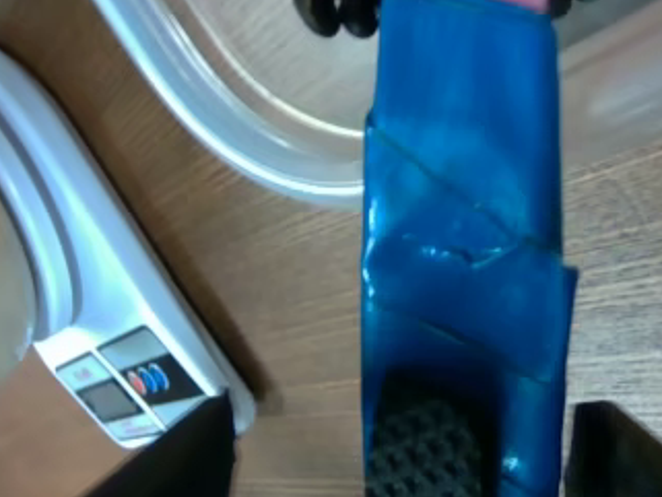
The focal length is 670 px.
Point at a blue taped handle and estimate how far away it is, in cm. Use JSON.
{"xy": [467, 273], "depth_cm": 6.9}
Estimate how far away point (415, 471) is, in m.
0.074
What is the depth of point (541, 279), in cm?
6.6
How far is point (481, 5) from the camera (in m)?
0.063
